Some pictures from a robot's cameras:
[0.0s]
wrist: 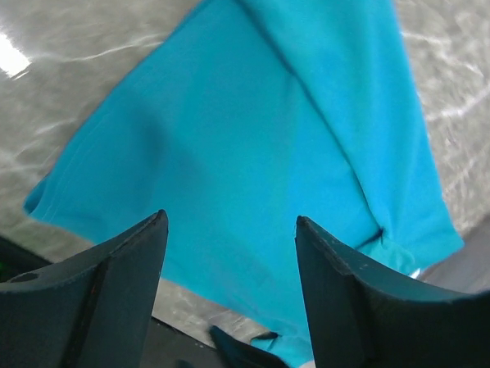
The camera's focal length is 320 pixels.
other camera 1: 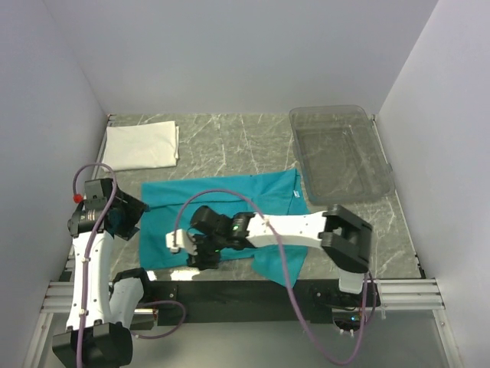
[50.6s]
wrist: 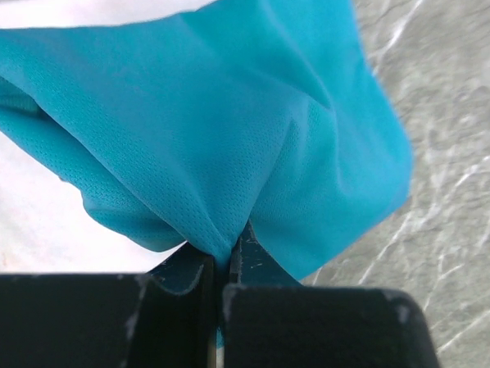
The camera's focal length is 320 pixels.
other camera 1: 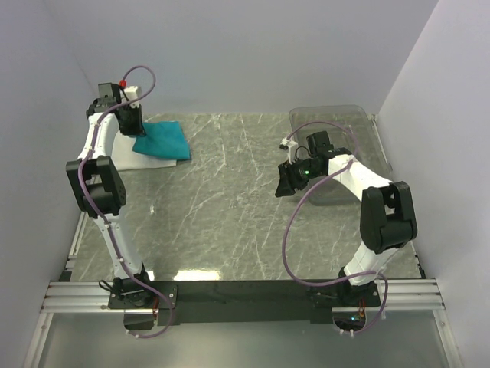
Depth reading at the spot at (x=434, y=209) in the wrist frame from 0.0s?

Around 46.2 cm.

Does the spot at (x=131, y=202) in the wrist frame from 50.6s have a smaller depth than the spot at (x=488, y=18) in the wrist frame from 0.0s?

Yep.

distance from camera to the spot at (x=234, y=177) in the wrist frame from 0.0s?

Around 30.0 cm.

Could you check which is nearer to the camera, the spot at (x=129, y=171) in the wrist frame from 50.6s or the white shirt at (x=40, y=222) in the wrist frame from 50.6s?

The spot at (x=129, y=171) in the wrist frame from 50.6s.

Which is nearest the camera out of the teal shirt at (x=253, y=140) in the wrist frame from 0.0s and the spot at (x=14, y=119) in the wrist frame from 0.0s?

The spot at (x=14, y=119) in the wrist frame from 0.0s.

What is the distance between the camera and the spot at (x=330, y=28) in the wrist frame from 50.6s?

Around 24.0 cm.

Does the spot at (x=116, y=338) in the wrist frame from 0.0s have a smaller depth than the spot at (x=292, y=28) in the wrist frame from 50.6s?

Yep.

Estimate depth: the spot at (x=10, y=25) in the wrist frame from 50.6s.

Around 21.0 cm.

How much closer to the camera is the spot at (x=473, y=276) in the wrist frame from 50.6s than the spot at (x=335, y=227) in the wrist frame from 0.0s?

8.3 cm.

